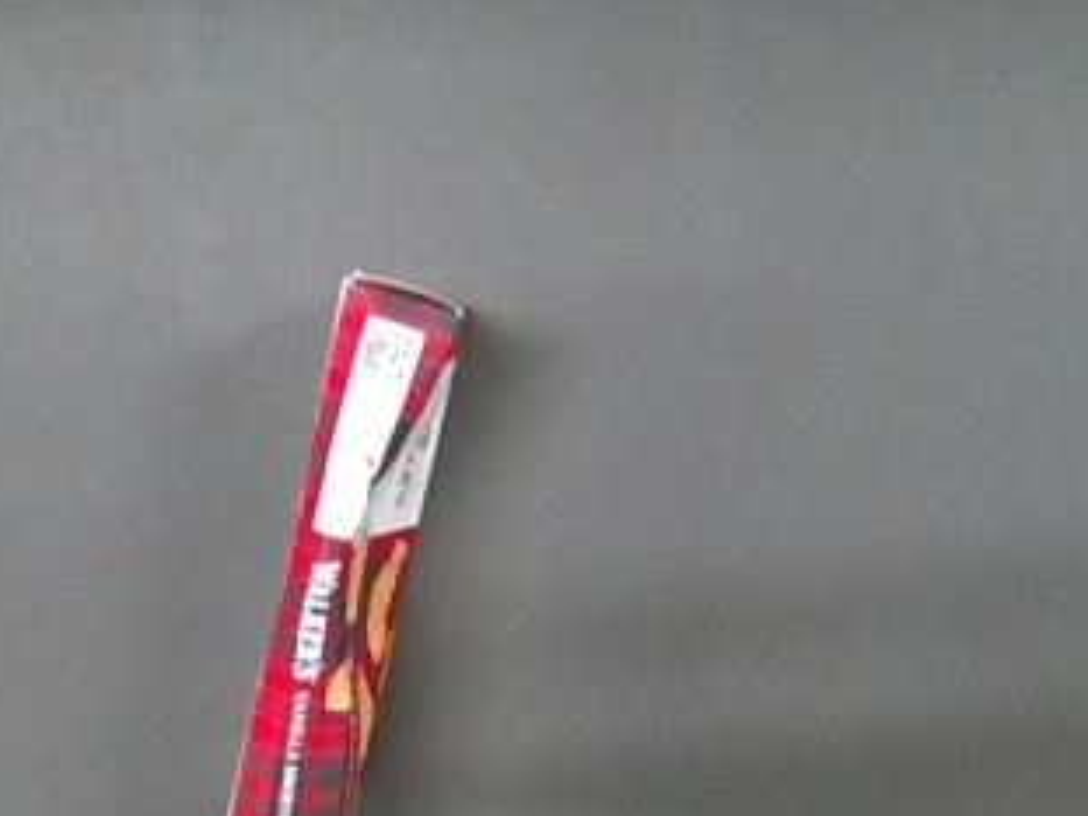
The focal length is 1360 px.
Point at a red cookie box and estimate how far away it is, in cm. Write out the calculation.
Pixel: (348, 583)
Edges: (289, 572), (399, 595)
Apparent size = sqrt((399 - 289)**2 + (595 - 572)**2) = 112 px
Actual size ~ 4.4 cm
Distance = focal length * actual size / apparent size = 1360 * 4.4 / 112 = 53.4 cm
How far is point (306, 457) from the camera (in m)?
0.552
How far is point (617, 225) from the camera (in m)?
0.531
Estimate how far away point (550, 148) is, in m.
0.526
